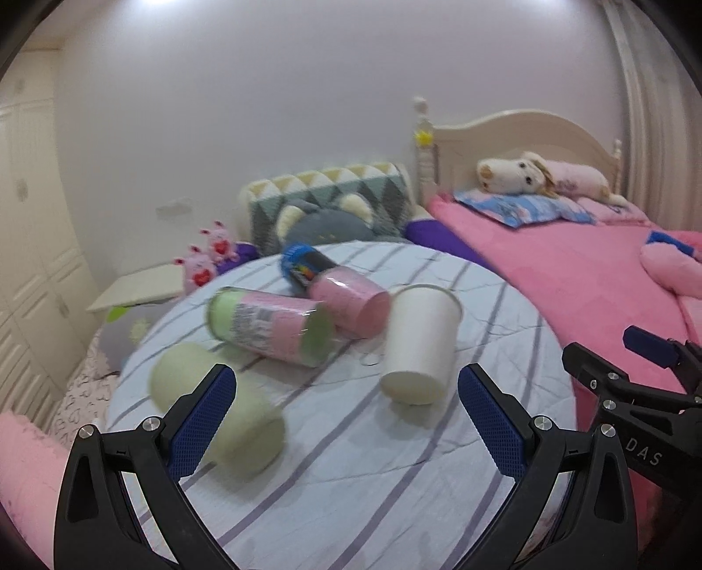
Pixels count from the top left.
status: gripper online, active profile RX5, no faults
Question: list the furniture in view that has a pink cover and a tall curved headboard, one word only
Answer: Bed

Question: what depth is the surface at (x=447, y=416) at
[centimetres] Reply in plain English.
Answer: Relative to the camera, the surface at (x=447, y=416) sits at a depth of 18.8 centimetres.

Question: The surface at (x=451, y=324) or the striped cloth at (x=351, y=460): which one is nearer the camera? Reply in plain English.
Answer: Comparing the surface at (x=451, y=324) and the striped cloth at (x=351, y=460), the smaller distance from the camera belongs to the striped cloth at (x=351, y=460).

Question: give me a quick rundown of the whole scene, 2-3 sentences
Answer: A round table with a white, dark-striped cover holds an upright white cup and several cylindrical items lying on their sides. Behind it are a bed with pink bedding, plush toys and a cushion with a triangle pattern against a plain wall. Black gripper jaws with blue pads are in the foreground.

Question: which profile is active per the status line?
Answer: The active profile is RX5.

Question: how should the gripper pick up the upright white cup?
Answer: Close gently on opposite sides of the cup, using low force so the wall doesn't get crushed.

